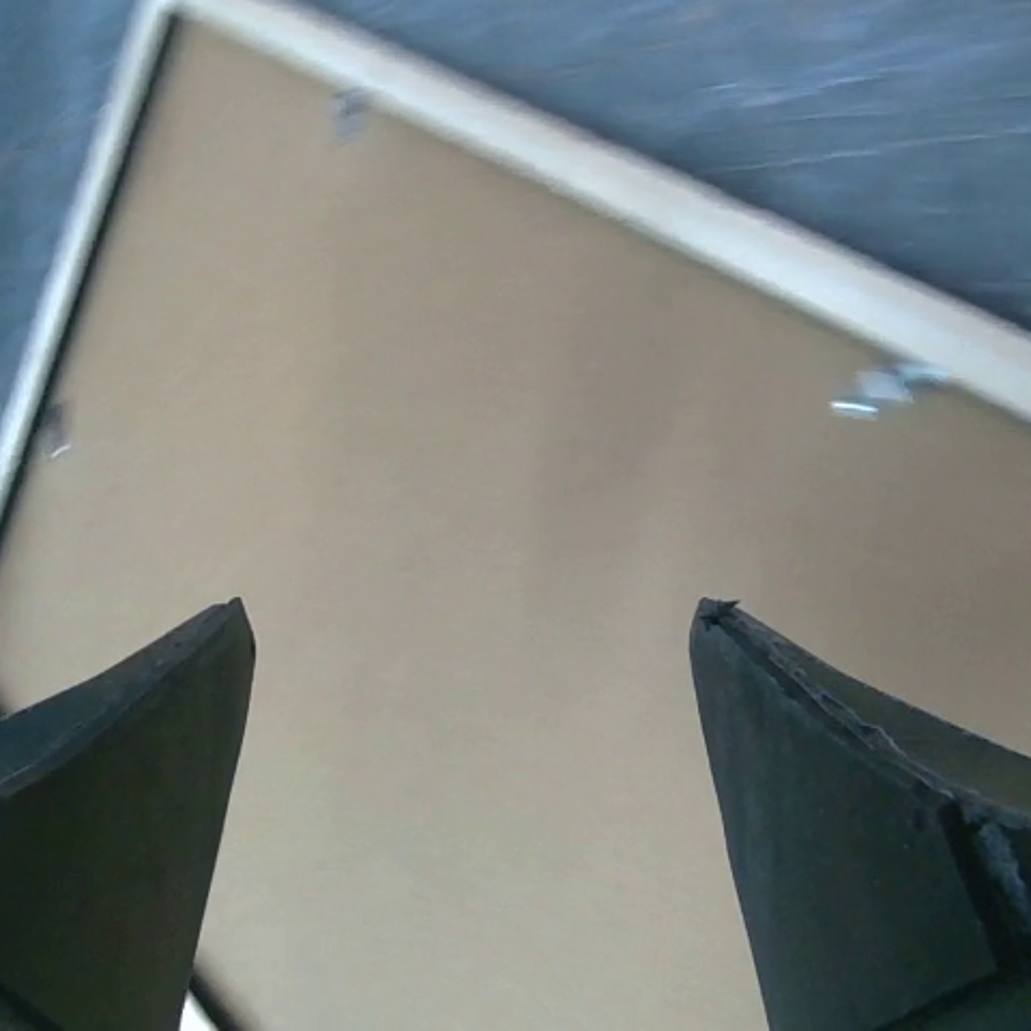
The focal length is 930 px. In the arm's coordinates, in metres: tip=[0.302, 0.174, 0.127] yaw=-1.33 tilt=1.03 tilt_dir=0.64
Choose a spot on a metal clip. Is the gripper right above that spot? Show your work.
Metal clip: pixel (883, 387)
Going straight down, the gripper lands at: (708, 591)
Error right in the picture ≈ 0.044 m
Error up in the picture ≈ 0.051 m
Picture right, in the arm's axes = (cos(yaw), sin(yaw)) = (cos(-1.33), sin(-1.33)) = (0.238, -0.971)
Picture up, in the arm's axes = (-sin(yaw), cos(yaw)) = (0.971, 0.238)
Move = error right · picture right + error up · picture up = 0.044 · (0.238, -0.971) + 0.051 · (0.971, 0.238) = (0.060, -0.031) m
Goal = tip + move = (0.302, 0.174) + (0.060, -0.031) = (0.362, 0.143) m
Distance to move = √(0.060² + (-0.031)²) = 0.068 m
Lined up (within 0.02 m)? 0.068 ≥ 0.02, so no
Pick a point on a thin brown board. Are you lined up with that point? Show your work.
Thin brown board: pixel (486, 413)
Going straight down, the gripper lands at: (708, 591)
Error right in the picture ≈ -0.069 m
Error up in the picture ≈ 0.053 m
Picture right, in the arm's axes = (cos(yaw), sin(yaw)) = (cos(-1.33), sin(-1.33)) = (0.238, -0.971)
Picture up, in the arm's axes = (-sin(yaw), cos(yaw)) = (0.971, 0.238)
Move = error right · picture right + error up · picture up = -0.069 · (0.238, -0.971) + 0.053 · (0.971, 0.238) = (0.035, 0.080) m
Goal = tip + move = (0.302, 0.174) + (0.035, 0.080) = (0.337, 0.254) m
Distance to move = √(0.035² + 0.080²) = 0.087 m
Lined up (within 0.02 m)? 0.087 ≥ 0.02, so no
